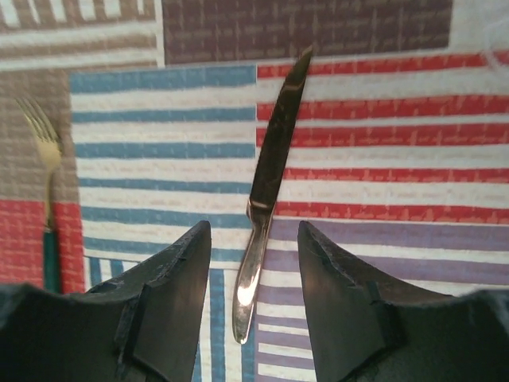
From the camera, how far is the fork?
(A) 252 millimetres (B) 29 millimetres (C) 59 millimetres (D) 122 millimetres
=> (A)
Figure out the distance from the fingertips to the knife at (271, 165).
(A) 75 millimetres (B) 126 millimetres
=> (A)
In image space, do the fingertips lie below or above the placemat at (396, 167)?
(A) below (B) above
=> (A)
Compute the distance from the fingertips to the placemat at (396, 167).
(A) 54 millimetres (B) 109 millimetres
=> (B)
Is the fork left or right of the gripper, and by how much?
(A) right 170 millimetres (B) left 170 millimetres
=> (B)
